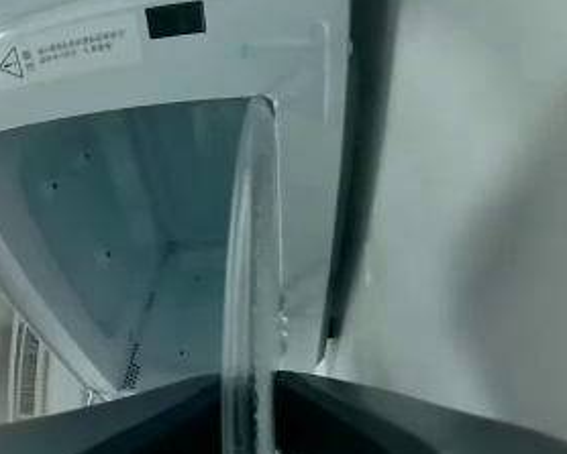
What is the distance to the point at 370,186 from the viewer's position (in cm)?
16.3

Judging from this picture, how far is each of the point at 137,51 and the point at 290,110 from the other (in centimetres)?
6.6

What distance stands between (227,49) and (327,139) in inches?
2.21

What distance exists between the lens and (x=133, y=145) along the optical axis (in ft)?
1.200

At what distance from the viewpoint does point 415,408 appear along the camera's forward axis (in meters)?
0.077

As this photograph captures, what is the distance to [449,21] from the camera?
78 mm

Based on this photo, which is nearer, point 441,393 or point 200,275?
point 441,393

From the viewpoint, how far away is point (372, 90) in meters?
0.142

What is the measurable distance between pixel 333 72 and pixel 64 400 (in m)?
3.551

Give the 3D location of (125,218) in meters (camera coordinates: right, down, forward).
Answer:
(-0.206, -0.011, 0.372)

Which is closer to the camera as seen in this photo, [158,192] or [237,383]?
[237,383]

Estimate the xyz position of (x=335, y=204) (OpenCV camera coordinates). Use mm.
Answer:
(26, -11, 154)

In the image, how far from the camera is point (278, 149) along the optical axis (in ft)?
0.436

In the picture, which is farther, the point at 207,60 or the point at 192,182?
the point at 192,182

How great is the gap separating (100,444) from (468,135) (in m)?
0.124

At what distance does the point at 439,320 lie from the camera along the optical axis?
102 millimetres

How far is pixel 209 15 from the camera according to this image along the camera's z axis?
9.8 cm
